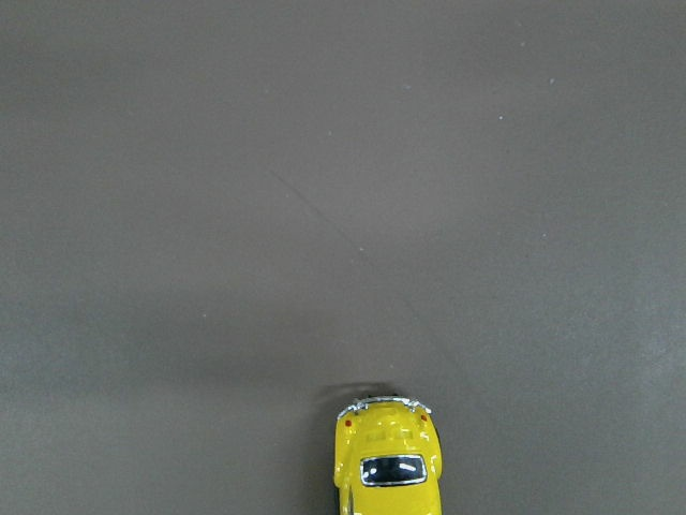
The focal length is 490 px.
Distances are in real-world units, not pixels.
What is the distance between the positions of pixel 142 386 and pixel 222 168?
0.108 m

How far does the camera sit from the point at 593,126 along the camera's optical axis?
9.22 inches

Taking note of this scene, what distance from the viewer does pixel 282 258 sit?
0.756 ft

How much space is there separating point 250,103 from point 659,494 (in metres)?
0.273

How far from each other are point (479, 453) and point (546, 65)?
187 mm

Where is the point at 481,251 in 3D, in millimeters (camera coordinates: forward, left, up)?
(234, -66, 2)

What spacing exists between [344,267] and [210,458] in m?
0.109

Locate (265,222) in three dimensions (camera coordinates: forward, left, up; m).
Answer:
(0.230, 0.036, 0.015)

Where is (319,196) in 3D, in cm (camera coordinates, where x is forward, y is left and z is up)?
(23.0, 1.1, 2.7)

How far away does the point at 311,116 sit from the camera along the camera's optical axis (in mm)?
229

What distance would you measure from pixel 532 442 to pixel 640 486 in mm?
59

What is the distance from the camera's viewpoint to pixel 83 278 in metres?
0.227

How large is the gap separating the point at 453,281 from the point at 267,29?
14.5 centimetres

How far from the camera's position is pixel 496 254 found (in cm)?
23.4

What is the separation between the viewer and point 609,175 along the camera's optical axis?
0.235 metres

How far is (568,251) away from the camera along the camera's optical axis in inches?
9.28

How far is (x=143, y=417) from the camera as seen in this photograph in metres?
0.230

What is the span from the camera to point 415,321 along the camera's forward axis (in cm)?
23.4
